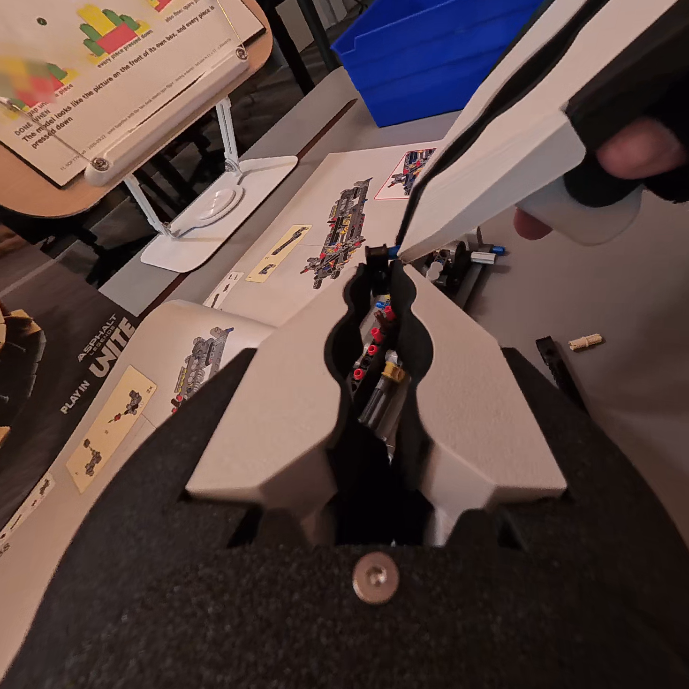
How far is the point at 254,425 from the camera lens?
0.079 meters

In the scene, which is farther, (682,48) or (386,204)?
(386,204)

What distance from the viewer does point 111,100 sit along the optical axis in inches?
14.21

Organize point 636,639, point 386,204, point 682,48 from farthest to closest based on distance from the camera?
point 386,204 > point 682,48 > point 636,639

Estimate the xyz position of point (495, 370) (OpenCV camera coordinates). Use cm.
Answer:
(3.6, 0.6, 8.8)

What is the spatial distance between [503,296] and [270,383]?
0.190 m

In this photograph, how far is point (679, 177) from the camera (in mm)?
88

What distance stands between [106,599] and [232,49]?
0.503m

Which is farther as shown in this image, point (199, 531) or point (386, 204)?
point (386, 204)

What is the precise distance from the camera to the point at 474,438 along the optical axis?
73 mm

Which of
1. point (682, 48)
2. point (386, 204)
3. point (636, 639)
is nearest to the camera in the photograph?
point (636, 639)

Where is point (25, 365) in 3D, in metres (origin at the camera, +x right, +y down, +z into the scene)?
(-0.252, 0.015, 0.333)

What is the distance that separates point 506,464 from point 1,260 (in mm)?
392

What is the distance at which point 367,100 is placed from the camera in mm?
431

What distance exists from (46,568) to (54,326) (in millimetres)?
180

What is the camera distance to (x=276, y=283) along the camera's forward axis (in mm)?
351

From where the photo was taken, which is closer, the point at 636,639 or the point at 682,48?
the point at 636,639

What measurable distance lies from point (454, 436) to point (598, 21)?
110 mm

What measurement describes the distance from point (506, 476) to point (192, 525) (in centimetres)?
5.2

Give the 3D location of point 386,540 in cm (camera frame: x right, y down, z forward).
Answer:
(2.2, 9.2, 18.6)

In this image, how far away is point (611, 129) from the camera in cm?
8.1

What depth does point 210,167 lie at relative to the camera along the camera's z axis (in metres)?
2.511

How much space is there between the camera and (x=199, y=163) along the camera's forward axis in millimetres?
2505
